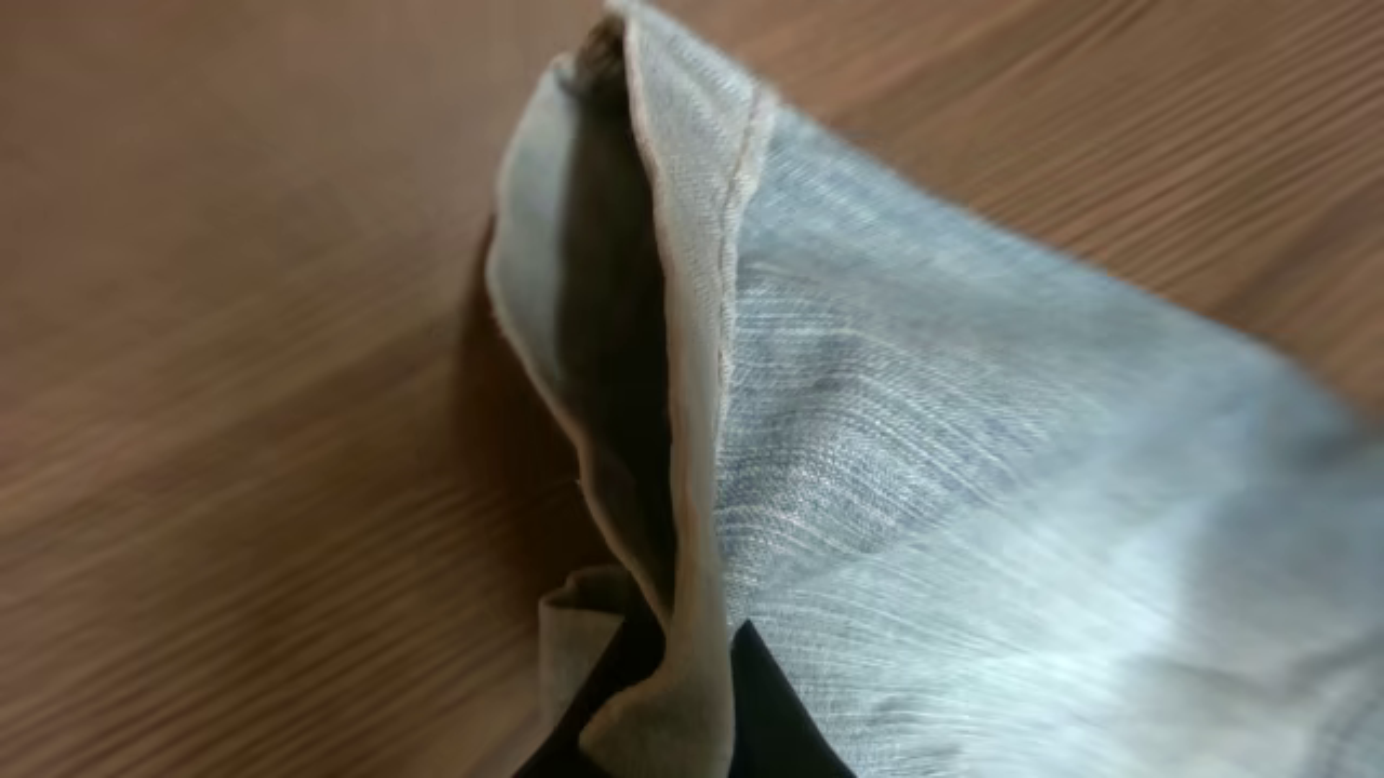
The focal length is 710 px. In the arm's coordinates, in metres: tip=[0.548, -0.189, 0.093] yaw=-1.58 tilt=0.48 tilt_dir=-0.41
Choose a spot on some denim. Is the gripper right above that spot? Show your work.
Denim: pixel (943, 461)
Spot straight below the gripper: (619, 511)
Error right in the picture ≈ 0.091 m
Error up in the picture ≈ 0.013 m
Picture right, in the arm's axes = (cos(yaw), sin(yaw)) = (cos(-1.58), sin(-1.58)) = (-0.009, -1.000)
Picture up, in the arm's axes = (-sin(yaw), cos(yaw)) = (1.000, -0.009)
Move = error right × picture right + error up × picture up = 0.091 × (-0.009, -1.000) + 0.013 × (1.000, -0.009) = (0.012, -0.091) m
New position = tip + move = (0.548, -0.189) + (0.012, -0.091) = (0.560, -0.280) m
Length of the move = √(0.012² + (-0.091)²) = 0.092 m
Lined up (within 0.02 m)? 0.092 ≥ 0.02, so no
